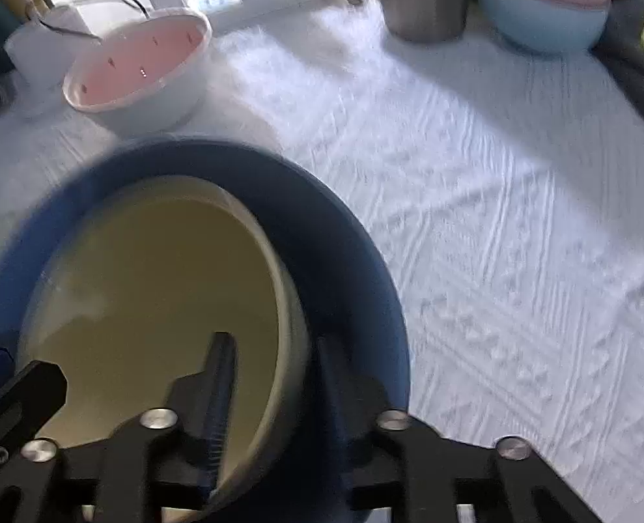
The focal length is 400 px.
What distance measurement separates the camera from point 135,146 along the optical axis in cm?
14.8

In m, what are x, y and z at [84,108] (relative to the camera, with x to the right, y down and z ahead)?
(-0.153, -0.100, 0.214)

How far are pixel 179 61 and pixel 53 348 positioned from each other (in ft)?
0.841

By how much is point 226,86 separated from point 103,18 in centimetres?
23.1

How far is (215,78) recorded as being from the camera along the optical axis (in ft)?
0.962

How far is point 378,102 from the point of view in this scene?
0.261 meters

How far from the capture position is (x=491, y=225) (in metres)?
0.211

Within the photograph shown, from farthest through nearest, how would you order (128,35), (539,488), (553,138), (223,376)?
(128,35) > (553,138) > (223,376) > (539,488)

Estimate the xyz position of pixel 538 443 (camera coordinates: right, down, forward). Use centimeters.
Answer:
(10.5, 8.7, 15.8)

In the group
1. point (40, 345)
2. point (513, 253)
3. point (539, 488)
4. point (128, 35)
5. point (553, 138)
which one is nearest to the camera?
point (539, 488)

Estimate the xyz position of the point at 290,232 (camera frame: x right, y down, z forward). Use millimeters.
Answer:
(-11, -10, 141)

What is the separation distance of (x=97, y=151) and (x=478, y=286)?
0.940ft

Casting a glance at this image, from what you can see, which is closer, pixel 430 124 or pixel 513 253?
pixel 513 253

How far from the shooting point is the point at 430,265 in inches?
8.08

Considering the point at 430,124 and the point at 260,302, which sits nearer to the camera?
the point at 260,302

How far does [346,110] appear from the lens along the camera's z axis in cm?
26.1

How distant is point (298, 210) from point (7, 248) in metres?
0.125

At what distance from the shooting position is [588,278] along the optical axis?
0.617 ft

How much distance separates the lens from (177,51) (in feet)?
0.924

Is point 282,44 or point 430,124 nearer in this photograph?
point 430,124

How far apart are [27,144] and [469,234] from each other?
0.377 metres

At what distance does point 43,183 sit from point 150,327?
0.209 meters

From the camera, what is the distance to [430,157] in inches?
9.26
